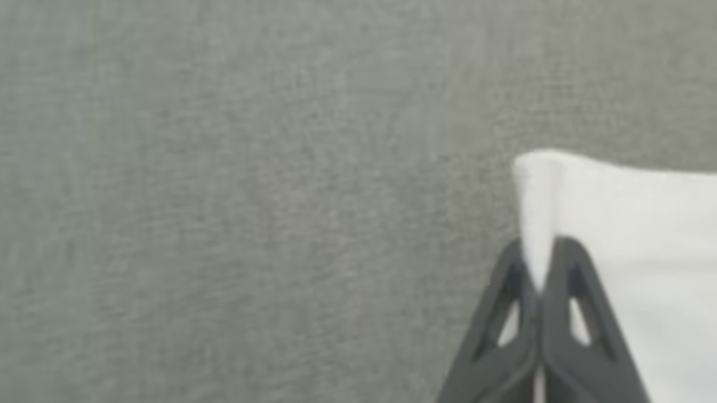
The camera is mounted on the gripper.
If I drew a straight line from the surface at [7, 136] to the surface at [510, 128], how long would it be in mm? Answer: 136 millimetres
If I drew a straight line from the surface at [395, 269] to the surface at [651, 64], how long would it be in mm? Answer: 101 millimetres
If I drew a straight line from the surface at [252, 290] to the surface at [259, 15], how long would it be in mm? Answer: 89 millimetres
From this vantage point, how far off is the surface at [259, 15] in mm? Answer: 222 millimetres
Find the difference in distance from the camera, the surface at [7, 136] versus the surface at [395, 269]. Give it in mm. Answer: 31 millimetres
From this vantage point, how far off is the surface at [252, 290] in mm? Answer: 180 millimetres
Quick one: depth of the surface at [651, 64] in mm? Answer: 196 millimetres
